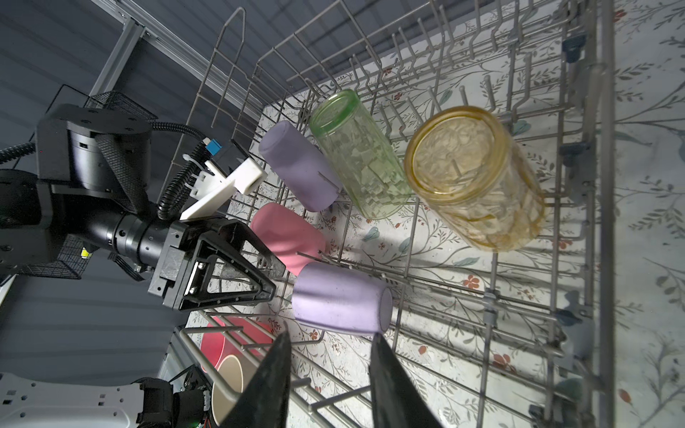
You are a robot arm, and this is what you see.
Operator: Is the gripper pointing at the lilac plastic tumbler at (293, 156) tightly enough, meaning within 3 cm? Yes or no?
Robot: No
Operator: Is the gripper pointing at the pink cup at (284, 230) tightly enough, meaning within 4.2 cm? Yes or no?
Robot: No
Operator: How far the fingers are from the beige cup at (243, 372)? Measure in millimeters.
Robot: My estimate: 298 mm.
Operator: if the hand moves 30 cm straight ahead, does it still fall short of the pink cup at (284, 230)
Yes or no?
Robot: No
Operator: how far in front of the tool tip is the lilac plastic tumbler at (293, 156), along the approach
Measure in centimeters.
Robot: Still 26.7 cm.
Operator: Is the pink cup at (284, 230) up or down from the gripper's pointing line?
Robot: It's down in the gripper's frame.
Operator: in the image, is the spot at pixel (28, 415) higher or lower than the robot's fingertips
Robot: The spot at pixel (28, 415) is lower in the image.
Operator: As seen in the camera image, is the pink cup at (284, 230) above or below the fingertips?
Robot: The pink cup at (284, 230) appears above the fingertips in the camera image.
